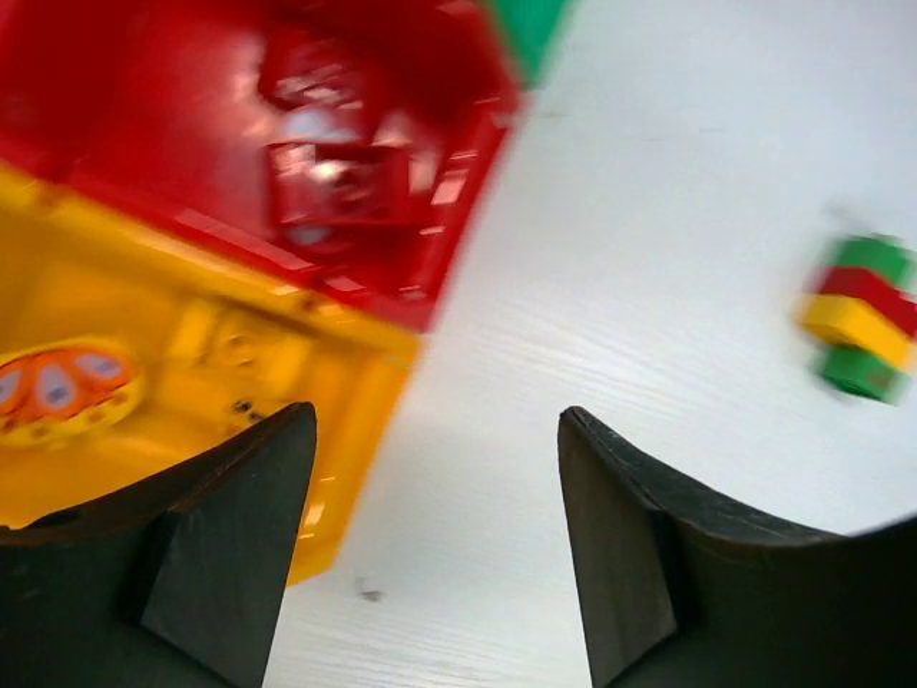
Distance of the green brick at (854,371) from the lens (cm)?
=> 32.3 cm
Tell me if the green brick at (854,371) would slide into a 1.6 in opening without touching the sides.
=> yep
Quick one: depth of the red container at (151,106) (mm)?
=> 241 mm
